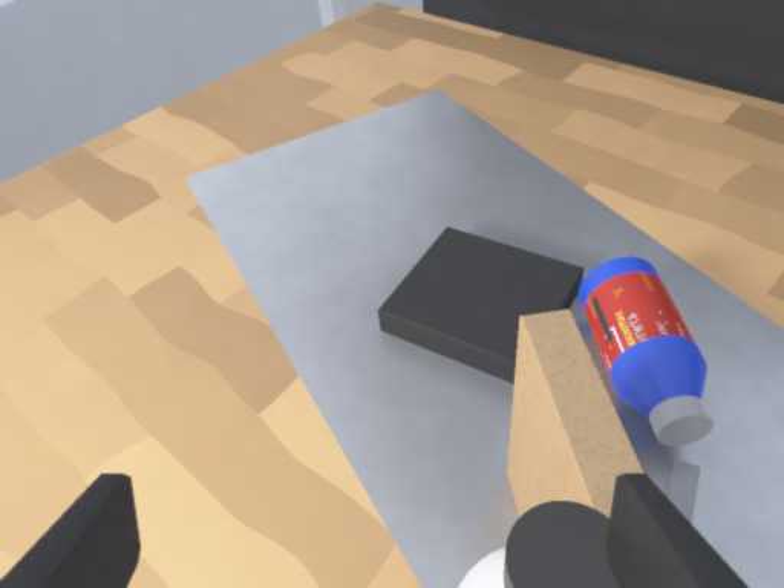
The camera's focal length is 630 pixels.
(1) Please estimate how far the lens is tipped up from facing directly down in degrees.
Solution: 46 degrees
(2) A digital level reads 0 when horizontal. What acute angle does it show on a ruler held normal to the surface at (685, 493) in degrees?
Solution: 90 degrees
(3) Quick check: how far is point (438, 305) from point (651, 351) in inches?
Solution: 5.6 inches
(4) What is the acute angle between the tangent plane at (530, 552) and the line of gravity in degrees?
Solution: 90 degrees
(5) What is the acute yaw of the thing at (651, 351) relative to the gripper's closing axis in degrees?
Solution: 87 degrees
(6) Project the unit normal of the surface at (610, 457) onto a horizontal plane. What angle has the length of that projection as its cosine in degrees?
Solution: 90 degrees
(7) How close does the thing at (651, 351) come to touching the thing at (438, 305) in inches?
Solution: 0.2 inches
